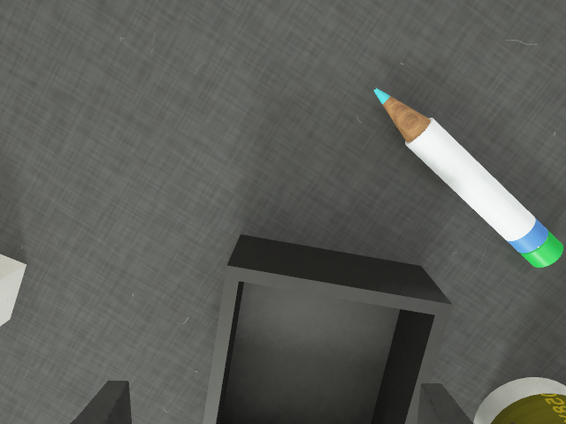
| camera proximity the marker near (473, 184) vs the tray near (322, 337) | The marker. |
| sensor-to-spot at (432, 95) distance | 8.6 inches. |
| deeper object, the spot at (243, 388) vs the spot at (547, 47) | The spot at (243, 388). |
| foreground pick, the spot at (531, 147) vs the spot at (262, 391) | The spot at (531, 147). |
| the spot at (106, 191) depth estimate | 9.2 inches. |
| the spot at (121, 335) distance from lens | 10.0 inches. |
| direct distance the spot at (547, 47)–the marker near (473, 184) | 3.0 inches. |
